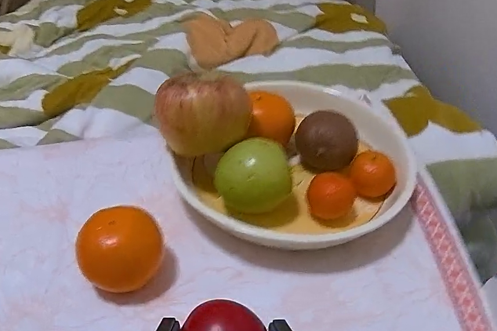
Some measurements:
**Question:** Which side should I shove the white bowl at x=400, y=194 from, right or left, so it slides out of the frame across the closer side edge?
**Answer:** left

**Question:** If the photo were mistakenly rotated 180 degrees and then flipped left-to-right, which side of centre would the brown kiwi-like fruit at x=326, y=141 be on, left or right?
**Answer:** right

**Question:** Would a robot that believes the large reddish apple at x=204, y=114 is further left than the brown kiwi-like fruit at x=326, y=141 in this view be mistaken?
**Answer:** no

